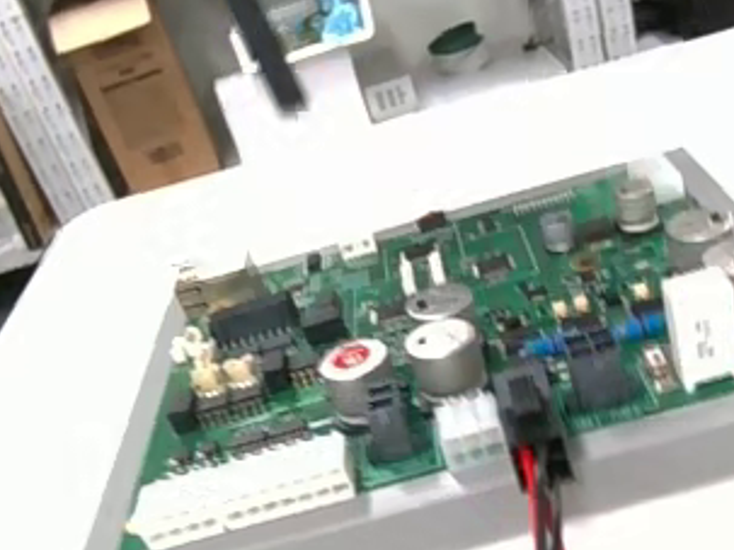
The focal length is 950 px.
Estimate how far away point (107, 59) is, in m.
2.180
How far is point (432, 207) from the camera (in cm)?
73.4
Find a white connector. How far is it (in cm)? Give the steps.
Pixel: (471, 430)
Opposite edges: (438, 439), (499, 424)
Apparent size = √((499 − 438)² + (439 − 424)²) = 63 px
Actual size ≈ 1.5 cm
Depth = focal length × actual size / apparent size = 950 × 1.5 / 63 = 22.6 cm
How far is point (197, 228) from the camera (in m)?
0.816
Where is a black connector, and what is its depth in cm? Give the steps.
Pixel: (526, 408)
Opposite edges: (506, 430), (557, 416)
Apparent size = √((557 − 506)² + (430 − 416)²) = 53 px
Actual size ≈ 1.3 cm
Depth = focal length × actual size / apparent size = 950 × 1.3 / 53 = 23.3 cm
